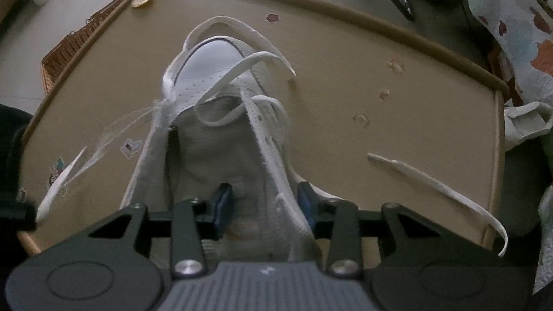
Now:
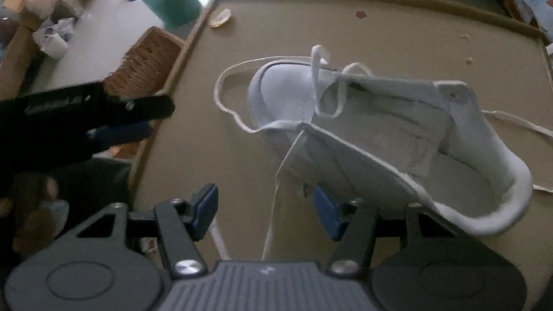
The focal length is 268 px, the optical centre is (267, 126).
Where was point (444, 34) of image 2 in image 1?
[369, 59]
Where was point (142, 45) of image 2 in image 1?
[108, 12]
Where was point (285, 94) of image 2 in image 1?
moved
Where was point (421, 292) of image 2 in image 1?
on the gripper
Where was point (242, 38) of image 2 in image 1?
[152, 23]
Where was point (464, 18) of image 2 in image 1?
[404, 47]
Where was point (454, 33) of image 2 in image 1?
[383, 61]
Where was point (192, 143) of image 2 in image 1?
[73, 115]
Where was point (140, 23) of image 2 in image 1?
out of view
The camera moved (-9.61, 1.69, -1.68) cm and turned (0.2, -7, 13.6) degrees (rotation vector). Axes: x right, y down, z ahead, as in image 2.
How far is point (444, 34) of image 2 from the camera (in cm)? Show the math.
Same point in image 1: (369, 59)
Lens distortion: too large to triangulate
Depth: about 24.8 cm
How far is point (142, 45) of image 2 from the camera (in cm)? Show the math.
Same point in image 1: (108, 12)
Lens distortion: too large to triangulate
Depth: about 80.9 cm
